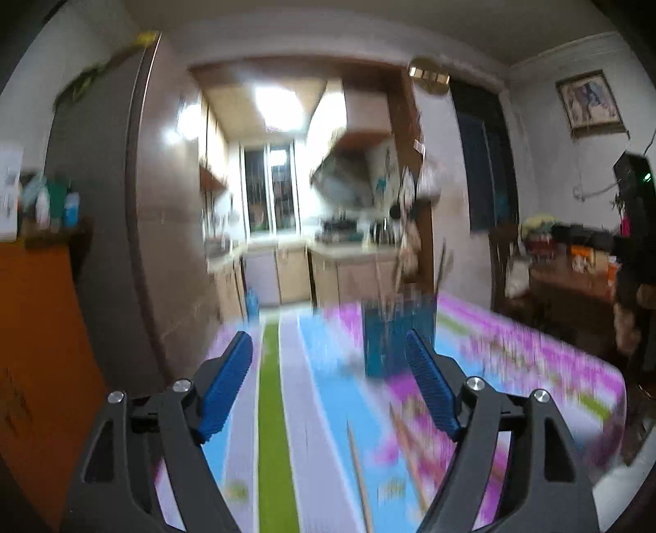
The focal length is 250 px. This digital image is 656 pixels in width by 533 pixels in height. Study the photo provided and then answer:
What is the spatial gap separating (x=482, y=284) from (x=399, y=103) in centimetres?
147.0

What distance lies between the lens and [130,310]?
23.28 inches

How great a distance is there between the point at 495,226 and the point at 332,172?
1.643 meters

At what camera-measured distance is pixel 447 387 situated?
0.074m

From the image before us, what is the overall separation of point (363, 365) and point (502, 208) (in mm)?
2088

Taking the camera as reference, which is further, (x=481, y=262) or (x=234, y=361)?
(x=481, y=262)

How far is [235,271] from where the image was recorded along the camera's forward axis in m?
2.263

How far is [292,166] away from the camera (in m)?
3.402

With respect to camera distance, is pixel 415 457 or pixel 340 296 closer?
pixel 415 457

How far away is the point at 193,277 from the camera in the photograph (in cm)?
94.4

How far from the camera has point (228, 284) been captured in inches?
73.50

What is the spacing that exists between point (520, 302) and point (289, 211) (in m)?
3.080

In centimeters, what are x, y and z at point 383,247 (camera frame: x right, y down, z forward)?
(41.3, -17.6, 184.5)

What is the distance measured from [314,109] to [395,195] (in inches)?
60.29

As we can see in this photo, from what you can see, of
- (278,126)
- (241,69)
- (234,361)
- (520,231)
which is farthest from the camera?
(278,126)

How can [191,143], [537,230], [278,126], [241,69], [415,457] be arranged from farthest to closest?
[278,126] > [537,230] > [241,69] > [191,143] > [415,457]

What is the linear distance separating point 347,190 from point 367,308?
2.238 m

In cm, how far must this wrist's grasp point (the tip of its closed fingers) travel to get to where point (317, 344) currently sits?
49.2

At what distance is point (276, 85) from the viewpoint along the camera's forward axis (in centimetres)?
180.5

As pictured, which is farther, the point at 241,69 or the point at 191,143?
the point at 241,69

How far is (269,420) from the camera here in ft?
1.125

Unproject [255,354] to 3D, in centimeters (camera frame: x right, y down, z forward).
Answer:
(-17.5, 20.1, 56.6)

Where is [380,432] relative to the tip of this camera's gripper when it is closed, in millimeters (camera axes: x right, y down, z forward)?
(74, 194, 170)

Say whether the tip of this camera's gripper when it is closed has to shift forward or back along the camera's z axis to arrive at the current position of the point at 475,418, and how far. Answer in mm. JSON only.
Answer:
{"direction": "back", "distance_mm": 75}

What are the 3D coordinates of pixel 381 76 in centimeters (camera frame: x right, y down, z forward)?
(38.4, -140.5, 137.9)

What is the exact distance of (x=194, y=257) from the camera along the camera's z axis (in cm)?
98.4

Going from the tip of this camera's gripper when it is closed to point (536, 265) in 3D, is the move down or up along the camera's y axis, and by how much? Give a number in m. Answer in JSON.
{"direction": "up", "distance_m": 0.066}
